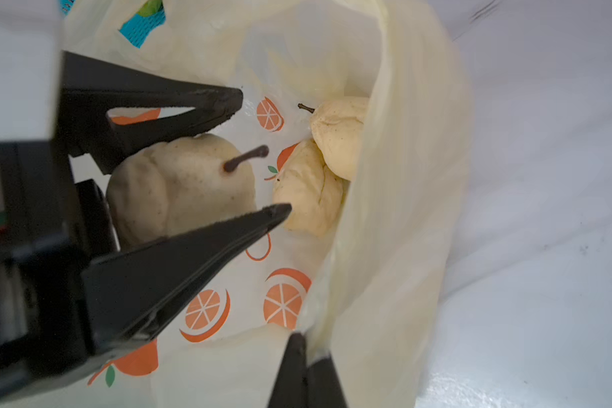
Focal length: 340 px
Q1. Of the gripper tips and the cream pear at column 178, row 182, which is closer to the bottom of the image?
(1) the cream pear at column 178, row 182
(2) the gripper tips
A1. 2

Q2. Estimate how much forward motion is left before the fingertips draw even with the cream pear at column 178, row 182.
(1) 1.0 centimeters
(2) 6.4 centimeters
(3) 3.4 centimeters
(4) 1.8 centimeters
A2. 2

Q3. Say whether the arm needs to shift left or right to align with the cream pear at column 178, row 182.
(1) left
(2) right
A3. 1

